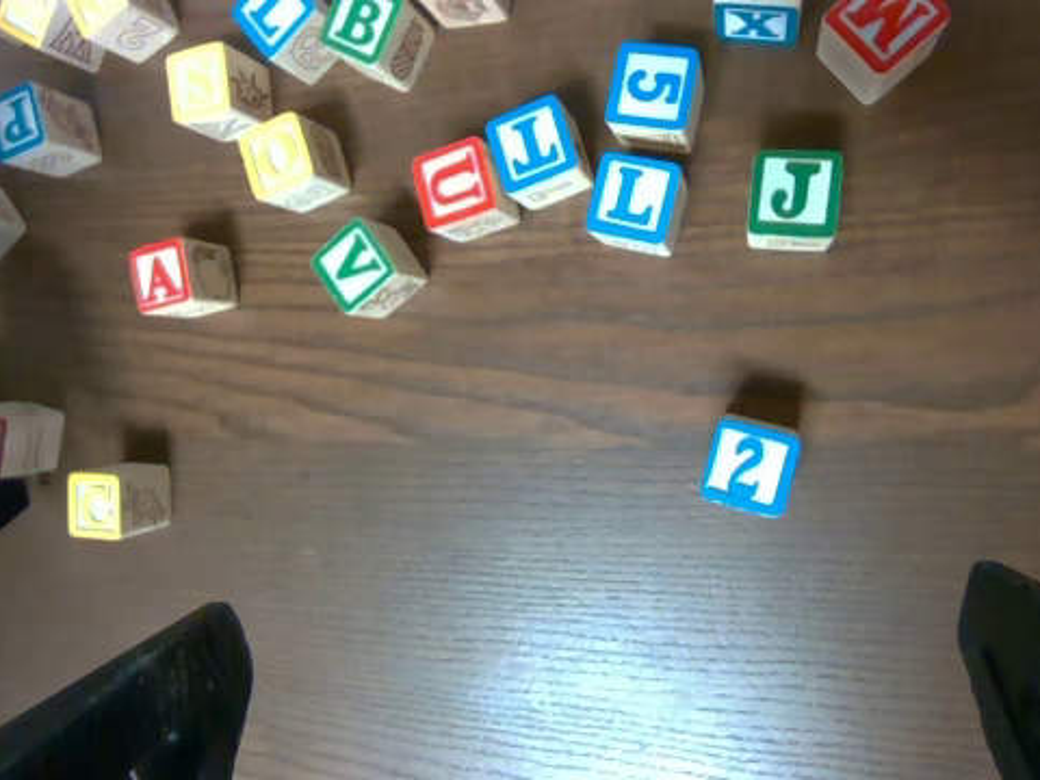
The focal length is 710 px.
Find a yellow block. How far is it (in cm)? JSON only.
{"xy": [271, 141], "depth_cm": 29.2}
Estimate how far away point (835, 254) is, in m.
0.269
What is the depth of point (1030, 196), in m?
0.252
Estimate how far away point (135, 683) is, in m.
0.074
